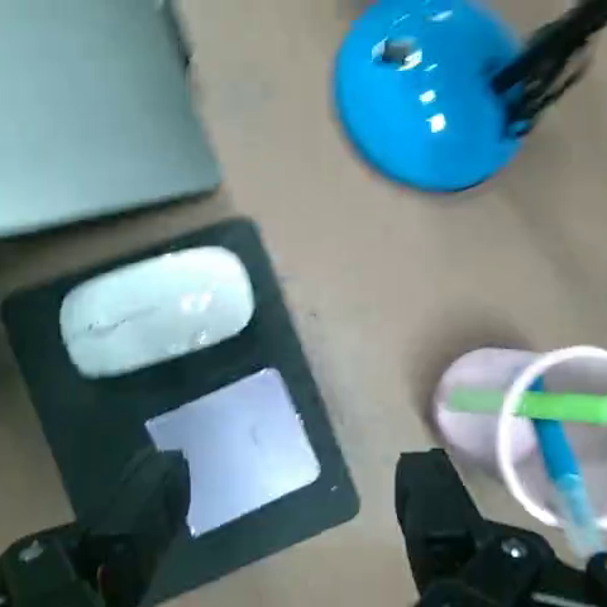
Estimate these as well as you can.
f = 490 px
The closed grey laptop is at a depth of 233 millimetres.
Lengthwise, the white oval mouse comes in at around 107 millimetres.
The segment joining the closed grey laptop at (43, 114) and the pale lilac flat phone at (240, 449) has a length of 204 millimetres.
A grasp on the white oval mouse requires a jaw opening of about 55 millimetres.
